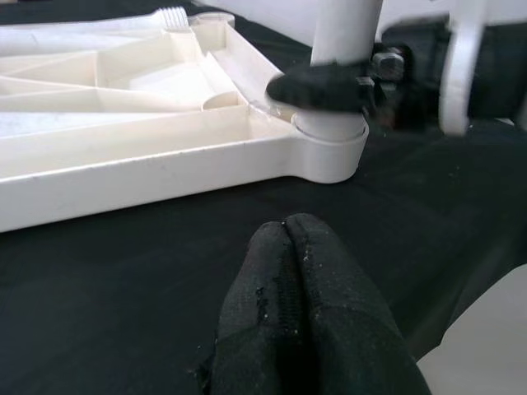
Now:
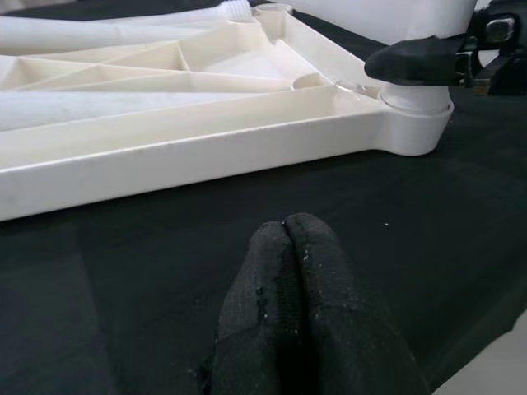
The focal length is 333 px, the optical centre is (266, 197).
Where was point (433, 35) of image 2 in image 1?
[334, 63]
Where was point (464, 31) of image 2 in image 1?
[367, 58]
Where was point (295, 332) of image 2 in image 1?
on the gripper
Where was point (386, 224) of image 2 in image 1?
hidden
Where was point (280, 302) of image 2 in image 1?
on the gripper
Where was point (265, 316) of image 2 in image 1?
on the gripper
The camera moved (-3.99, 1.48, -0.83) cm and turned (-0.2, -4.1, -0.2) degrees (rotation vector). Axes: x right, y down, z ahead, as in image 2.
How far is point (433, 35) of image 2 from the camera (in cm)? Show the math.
Match in image 1: (334, 63)
Lens distortion: small
Corrected for the turn = (334, 63) rotated by (0.2, 4.1, 0.2) degrees = (360, 60)
Disparity in x = 360 - 433 = -73 px
Pixels from centre = 360 - 266 = 94 px
Depth = (focal length * move right - pixels from centre * move ahead) / disparity = (333 * (-3.99) - 94 * (-0.83)) / (-73) = (-1328.67 - (-78.02)) / (-73) = -1250.65 / (-73) = 17.1 cm
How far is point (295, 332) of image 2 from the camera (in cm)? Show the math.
Match in image 1: it moves with the camera, so can't triangulate
Depth by eye: about 5.8 cm
